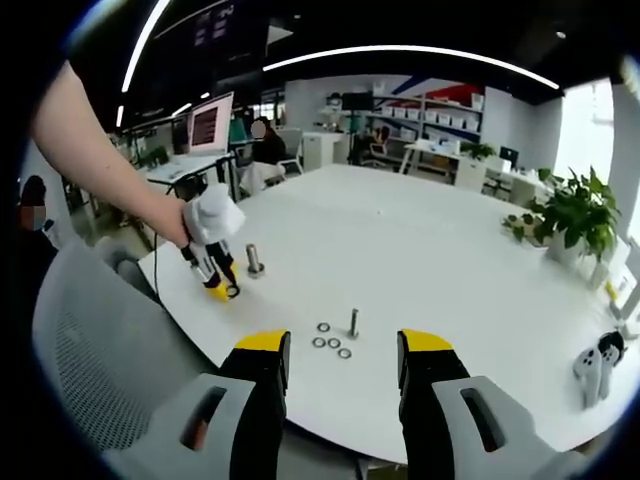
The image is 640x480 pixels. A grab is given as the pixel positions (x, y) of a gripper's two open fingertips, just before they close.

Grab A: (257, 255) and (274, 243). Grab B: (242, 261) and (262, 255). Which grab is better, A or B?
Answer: B

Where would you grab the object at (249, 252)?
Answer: [[238, 266], [267, 253]]

